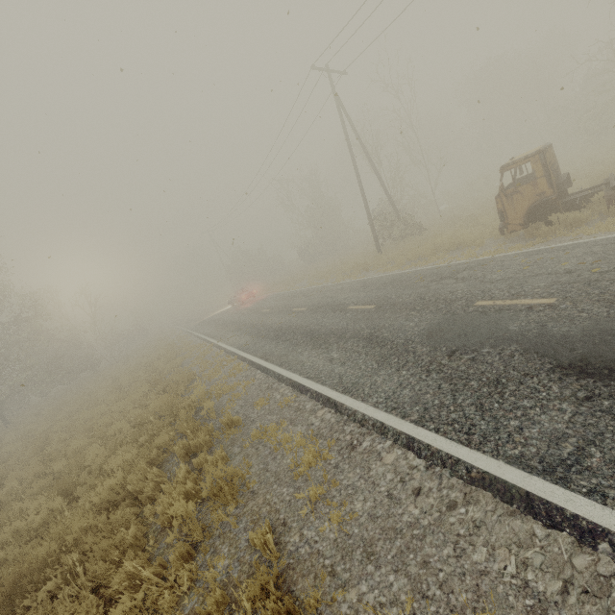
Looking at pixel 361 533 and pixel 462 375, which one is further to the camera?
pixel 462 375

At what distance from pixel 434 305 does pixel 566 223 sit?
5555 mm

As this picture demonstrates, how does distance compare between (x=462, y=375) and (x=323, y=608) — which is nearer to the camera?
(x=323, y=608)

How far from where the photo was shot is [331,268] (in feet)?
80.1

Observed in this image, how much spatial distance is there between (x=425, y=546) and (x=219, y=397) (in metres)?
7.33

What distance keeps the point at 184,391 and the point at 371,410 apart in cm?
833

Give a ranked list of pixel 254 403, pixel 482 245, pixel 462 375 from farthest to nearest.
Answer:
pixel 482 245 > pixel 254 403 > pixel 462 375

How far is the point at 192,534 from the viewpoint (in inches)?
167

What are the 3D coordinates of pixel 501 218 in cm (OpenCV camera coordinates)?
(664, -305, 1055)

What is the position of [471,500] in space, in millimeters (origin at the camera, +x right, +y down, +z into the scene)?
(1671, 1965, 3137)

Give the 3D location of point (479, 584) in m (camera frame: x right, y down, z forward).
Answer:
(1.41, 2.26, 2.51)

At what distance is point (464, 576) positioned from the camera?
2609 millimetres

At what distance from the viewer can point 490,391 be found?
13.7 ft

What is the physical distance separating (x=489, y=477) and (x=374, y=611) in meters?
1.65

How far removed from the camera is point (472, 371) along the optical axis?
4.72 meters

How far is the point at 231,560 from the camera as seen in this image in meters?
3.79

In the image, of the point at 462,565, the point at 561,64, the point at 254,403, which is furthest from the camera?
the point at 561,64

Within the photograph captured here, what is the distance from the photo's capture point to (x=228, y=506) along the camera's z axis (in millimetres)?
4695

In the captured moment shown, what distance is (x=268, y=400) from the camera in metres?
7.54

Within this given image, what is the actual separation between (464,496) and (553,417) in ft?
4.33

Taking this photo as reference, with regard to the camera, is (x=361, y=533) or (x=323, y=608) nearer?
(x=323, y=608)

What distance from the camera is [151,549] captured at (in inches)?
187

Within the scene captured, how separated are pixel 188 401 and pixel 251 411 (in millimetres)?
2907
